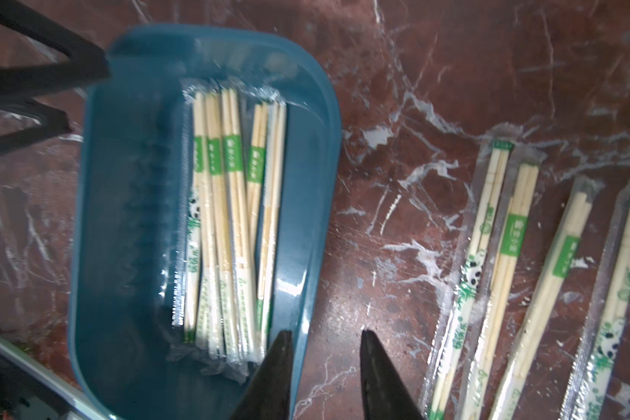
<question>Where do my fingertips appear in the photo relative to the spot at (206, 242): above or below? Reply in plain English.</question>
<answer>In the photo, the fingertips are below the spot at (206, 242).</answer>
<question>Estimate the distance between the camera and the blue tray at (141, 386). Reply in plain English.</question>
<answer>Estimated at 7.7 inches.</answer>
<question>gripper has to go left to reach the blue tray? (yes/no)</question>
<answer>yes</answer>
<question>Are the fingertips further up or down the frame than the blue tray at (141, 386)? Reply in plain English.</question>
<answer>In the frame, the fingertips appear further up.</answer>
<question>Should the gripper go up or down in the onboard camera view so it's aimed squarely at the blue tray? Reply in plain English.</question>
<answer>Down, in the image.</answer>
